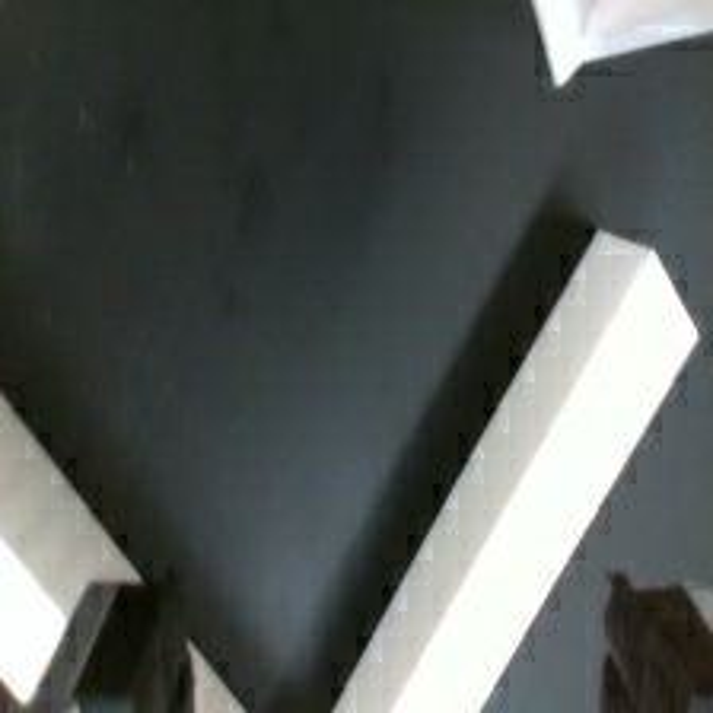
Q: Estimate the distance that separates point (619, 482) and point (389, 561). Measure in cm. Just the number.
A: 8.3
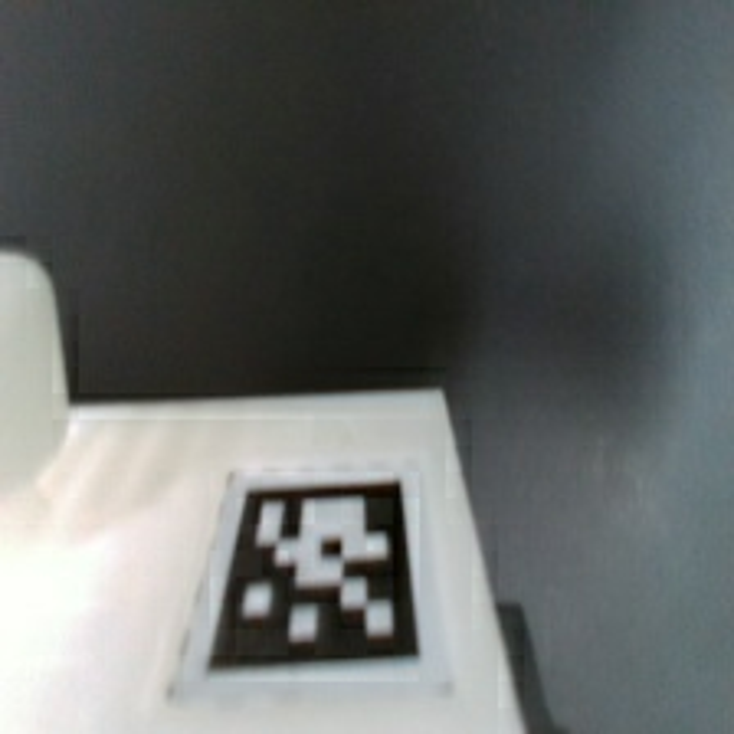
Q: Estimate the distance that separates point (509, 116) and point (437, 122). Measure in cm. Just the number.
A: 1.3
